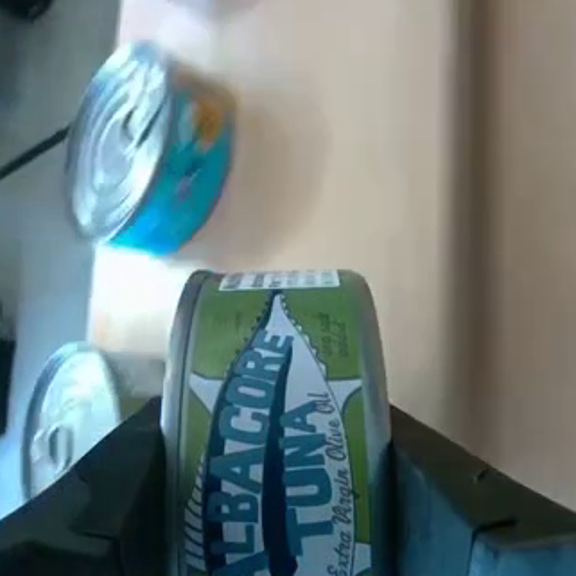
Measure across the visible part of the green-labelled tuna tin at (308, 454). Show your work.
Physical size ≈ 3.1 cm
Opposite edges: (169, 456), (387, 454)
Size in the image = √((387 - 169)² + (456 - 454)²) = 218 px
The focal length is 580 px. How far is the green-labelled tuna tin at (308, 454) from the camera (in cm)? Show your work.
Distance = focal length × physical size / size in the image = 580 × 3.1 / 218 = 8.2 cm
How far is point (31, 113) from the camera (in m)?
2.881
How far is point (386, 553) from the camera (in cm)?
8.0
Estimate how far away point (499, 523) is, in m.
0.061
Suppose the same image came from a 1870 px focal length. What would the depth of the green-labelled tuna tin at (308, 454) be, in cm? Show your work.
Distance = focal length × physical size / size in the image = 1870 × 3.1 / 218 = 26.6 cm
